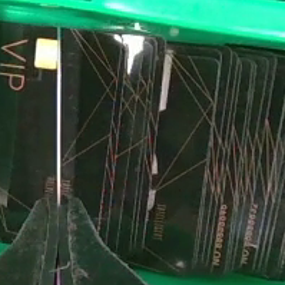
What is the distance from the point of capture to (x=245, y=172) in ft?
0.73

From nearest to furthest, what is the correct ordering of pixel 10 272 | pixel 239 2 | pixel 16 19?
pixel 10 272 < pixel 239 2 < pixel 16 19

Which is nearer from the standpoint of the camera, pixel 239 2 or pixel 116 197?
pixel 239 2

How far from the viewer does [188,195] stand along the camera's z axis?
0.725ft

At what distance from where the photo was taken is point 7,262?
0.10m

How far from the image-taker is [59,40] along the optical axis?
0.678ft

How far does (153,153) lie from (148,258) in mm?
43

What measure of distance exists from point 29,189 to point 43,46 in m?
0.06

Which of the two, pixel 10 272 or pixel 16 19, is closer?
pixel 10 272

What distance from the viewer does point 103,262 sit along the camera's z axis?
0.323 ft

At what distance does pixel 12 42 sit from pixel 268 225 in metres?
0.12

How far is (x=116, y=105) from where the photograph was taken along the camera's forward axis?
21.2 centimetres

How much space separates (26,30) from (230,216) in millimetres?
106

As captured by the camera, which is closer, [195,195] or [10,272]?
[10,272]

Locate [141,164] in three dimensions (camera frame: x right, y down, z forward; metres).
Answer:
(-0.001, 0.008, 0.217)

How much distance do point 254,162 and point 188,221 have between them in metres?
0.03

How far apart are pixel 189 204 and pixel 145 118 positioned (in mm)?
38

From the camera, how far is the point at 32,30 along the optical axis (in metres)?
0.21

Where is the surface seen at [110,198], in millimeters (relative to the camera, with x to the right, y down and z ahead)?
(-13, 22, 220)

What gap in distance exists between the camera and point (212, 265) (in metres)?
0.23

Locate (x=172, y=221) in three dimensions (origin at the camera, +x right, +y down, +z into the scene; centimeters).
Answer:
(1.1, 3.1, 22.3)

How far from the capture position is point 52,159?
0.22 meters

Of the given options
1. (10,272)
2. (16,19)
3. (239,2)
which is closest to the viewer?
(10,272)
